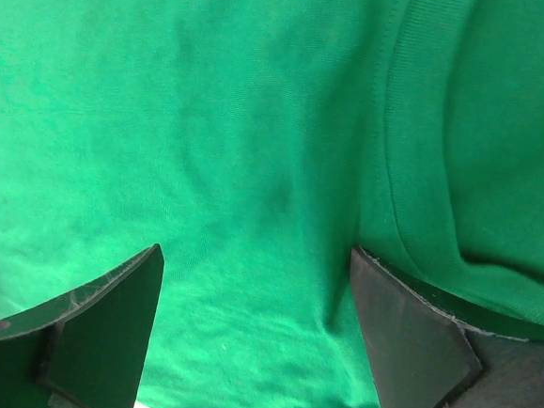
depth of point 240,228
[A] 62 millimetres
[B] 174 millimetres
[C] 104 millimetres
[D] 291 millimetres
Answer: [B] 174 millimetres
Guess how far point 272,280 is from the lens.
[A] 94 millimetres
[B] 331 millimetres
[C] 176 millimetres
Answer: [C] 176 millimetres
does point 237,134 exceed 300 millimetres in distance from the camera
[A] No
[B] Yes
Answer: [A] No
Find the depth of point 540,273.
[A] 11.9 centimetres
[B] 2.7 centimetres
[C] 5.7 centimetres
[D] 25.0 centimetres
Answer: [A] 11.9 centimetres
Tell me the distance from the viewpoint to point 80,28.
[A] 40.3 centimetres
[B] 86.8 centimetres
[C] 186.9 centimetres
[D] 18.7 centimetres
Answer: [D] 18.7 centimetres
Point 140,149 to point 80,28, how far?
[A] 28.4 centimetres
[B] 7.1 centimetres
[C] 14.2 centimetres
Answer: [B] 7.1 centimetres
